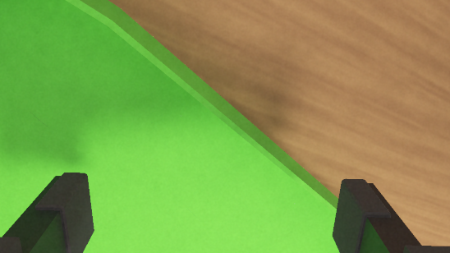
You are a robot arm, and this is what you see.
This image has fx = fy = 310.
<question>What move in the plane perpendicular to the gripper's axis makes the tool tip face pixel (x=305, y=223) head-on, in mm?</question>
<answer>Right 52 mm / down 57 mm.</answer>
<question>How far is the tray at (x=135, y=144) from the end of the gripper fingers, in mm?</question>
<answer>49 mm.</answer>
<question>How far must I push the gripper forward so the fingertips line up with pixel (x=305, y=223), in mm?</question>
<answer>56 mm.</answer>
